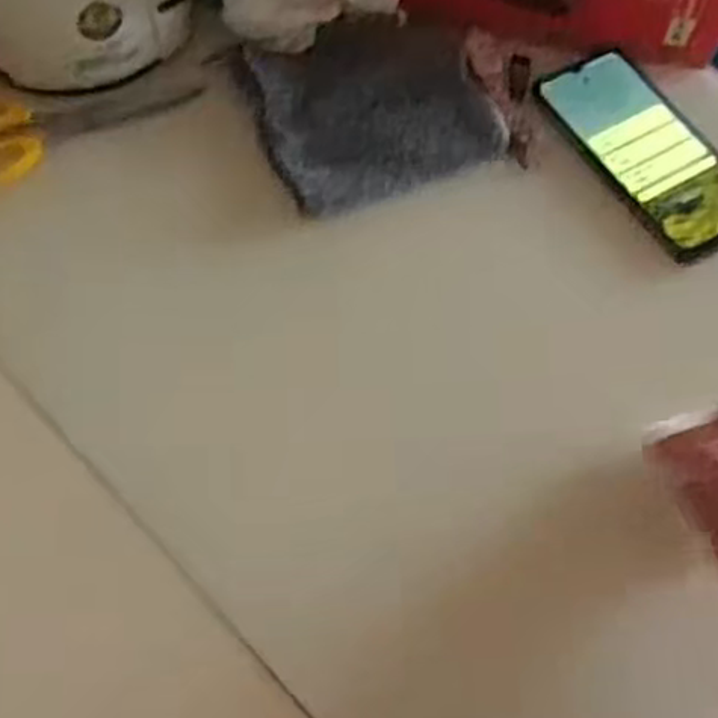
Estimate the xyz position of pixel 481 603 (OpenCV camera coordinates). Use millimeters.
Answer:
(62, 125, 527)

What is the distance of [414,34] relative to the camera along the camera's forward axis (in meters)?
0.696

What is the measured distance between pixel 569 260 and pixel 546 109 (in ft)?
0.428

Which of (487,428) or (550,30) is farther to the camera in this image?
(550,30)

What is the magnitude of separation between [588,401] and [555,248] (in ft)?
0.354

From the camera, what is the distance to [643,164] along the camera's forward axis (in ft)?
2.172

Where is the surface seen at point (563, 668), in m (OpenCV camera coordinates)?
(0.101, 0.153, 0.510)

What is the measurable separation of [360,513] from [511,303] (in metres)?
0.149

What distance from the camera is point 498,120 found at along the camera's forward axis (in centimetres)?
66.8

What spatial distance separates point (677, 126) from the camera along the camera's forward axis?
2.237ft

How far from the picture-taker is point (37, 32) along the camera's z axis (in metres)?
0.643

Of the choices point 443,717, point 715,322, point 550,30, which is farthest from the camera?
point 550,30

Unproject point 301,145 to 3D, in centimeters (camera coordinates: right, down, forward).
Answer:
(-3.6, -13.4, 64.3)

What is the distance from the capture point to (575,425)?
551 millimetres

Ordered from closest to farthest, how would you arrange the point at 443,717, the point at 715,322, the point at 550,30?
the point at 443,717 → the point at 715,322 → the point at 550,30

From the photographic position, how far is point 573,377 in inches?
22.36

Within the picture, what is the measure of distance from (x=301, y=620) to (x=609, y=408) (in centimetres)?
19.9

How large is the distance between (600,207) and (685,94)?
0.407 feet

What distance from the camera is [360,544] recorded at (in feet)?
1.775

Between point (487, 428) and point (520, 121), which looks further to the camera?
point (520, 121)

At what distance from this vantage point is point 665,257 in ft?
2.121

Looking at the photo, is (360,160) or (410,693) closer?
(410,693)

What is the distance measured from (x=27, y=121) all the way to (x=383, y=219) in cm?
23.5
